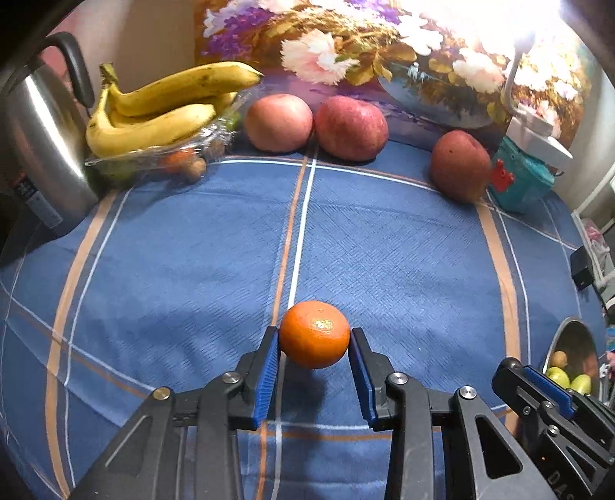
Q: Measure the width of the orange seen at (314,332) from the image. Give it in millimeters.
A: Close to 36 mm.
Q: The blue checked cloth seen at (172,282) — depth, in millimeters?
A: 160 mm.
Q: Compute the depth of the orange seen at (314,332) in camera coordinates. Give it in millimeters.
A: The depth is 109 mm.
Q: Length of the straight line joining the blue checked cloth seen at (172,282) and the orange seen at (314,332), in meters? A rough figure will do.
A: Around 0.12 m, point to point.
